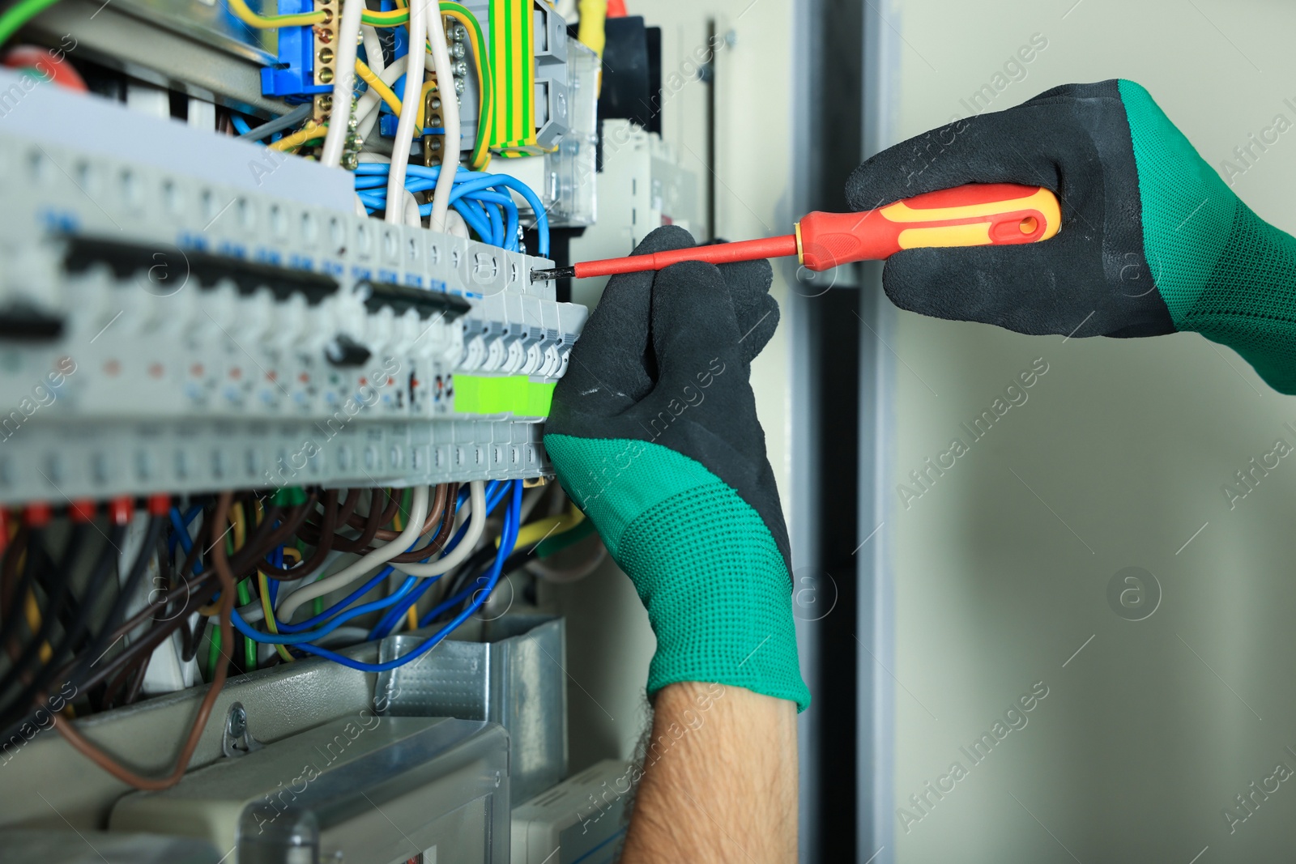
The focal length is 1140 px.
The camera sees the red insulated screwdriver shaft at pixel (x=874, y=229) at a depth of 17 in.
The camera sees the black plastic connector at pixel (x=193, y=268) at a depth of 12 in.
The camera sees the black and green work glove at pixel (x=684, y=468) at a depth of 16 in.
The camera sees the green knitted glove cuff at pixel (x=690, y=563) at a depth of 16 in.
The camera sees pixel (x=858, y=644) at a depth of 24 in.
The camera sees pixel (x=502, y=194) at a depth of 19 in.
